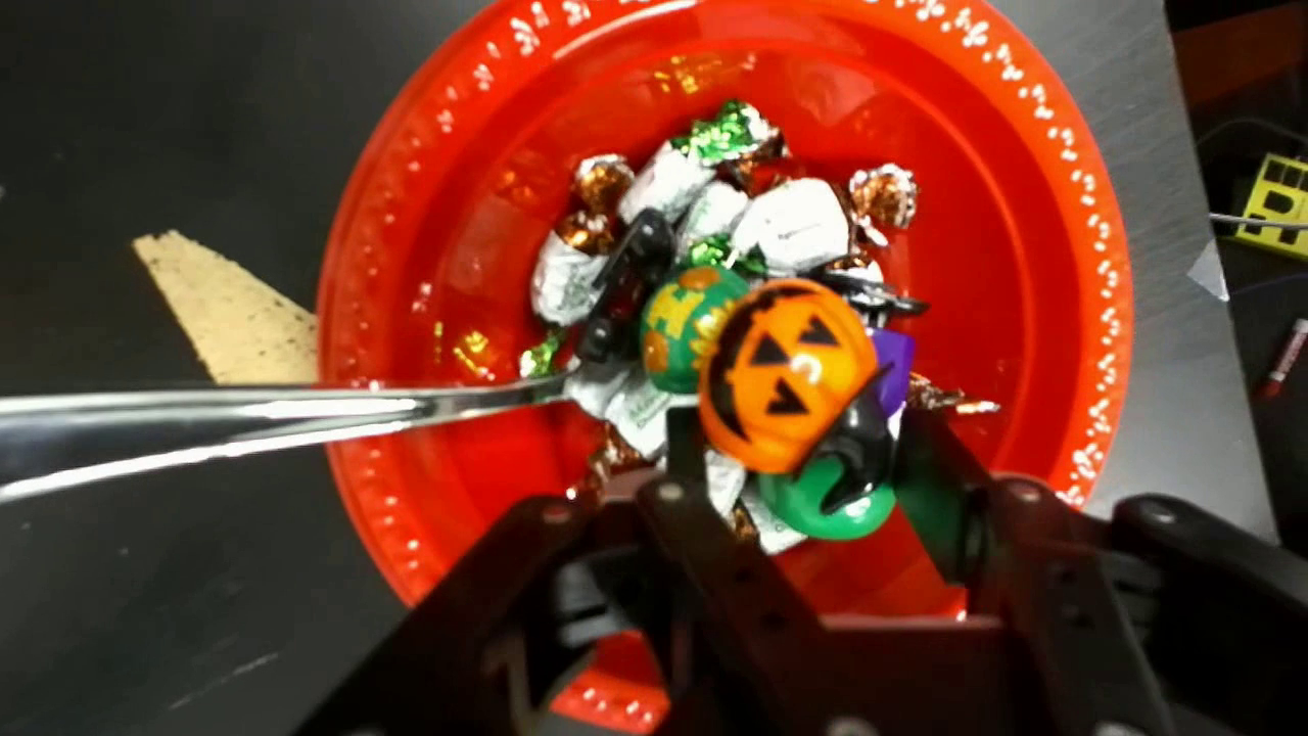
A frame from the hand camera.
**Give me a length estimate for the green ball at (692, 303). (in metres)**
0.029 m

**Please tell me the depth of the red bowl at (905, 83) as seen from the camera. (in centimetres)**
15.9 cm

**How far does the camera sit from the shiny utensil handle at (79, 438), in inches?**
4.2 in

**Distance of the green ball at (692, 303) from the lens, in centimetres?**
15.8 cm

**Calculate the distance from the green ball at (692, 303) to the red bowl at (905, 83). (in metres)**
0.065 m

